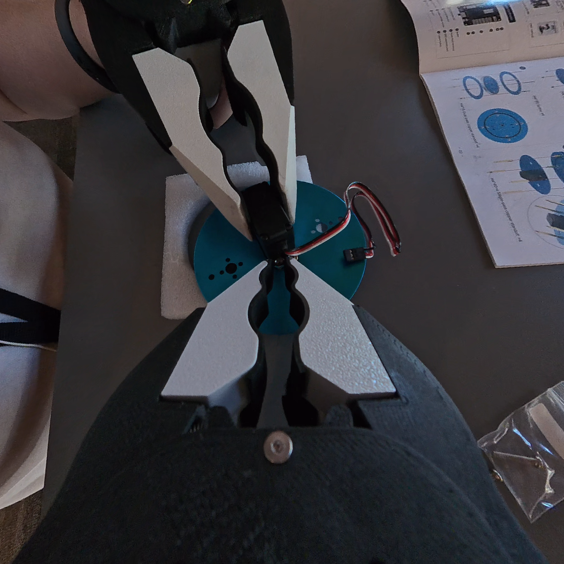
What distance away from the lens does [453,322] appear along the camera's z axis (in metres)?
0.155

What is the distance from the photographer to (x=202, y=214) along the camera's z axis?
19.8 centimetres

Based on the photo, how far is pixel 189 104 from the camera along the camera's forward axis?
0.120 m

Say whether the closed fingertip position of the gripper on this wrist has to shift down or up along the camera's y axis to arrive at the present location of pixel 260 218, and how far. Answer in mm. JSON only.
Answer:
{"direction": "up", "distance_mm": 24}

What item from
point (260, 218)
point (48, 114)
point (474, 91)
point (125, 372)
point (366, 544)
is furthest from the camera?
point (48, 114)

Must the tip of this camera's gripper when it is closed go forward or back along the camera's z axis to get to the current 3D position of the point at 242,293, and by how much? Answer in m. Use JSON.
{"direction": "back", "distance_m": 0.050}

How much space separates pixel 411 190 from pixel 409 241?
0.153ft

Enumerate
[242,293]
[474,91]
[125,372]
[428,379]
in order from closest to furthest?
[428,379], [242,293], [125,372], [474,91]

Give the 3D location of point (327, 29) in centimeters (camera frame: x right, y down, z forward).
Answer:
(5.2, -28.9, 27.1)

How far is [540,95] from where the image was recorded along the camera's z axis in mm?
212

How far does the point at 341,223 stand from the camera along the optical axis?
0.134 meters

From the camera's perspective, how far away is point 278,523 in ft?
0.133

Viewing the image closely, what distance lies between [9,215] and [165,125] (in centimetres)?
15.8

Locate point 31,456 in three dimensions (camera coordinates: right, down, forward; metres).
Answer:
(-0.176, 0.122, 0.166)

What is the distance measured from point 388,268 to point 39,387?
0.848 ft

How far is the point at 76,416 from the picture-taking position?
0.496 ft

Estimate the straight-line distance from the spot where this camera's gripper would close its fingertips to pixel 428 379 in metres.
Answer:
0.104

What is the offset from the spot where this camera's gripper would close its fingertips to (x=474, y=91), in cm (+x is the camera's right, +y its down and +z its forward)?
(18.0, -16.3, 6.6)

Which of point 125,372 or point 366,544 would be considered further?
point 125,372

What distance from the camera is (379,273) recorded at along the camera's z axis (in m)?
0.170

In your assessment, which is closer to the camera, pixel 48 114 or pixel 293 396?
pixel 293 396

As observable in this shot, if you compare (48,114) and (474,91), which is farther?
(48,114)

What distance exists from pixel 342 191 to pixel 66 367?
241 millimetres

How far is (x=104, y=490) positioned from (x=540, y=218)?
27.3 centimetres

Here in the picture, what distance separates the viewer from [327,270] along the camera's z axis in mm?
157

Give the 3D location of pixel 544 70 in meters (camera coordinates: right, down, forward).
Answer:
(0.244, -0.196, 0.220)

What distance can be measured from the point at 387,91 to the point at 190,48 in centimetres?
19.1
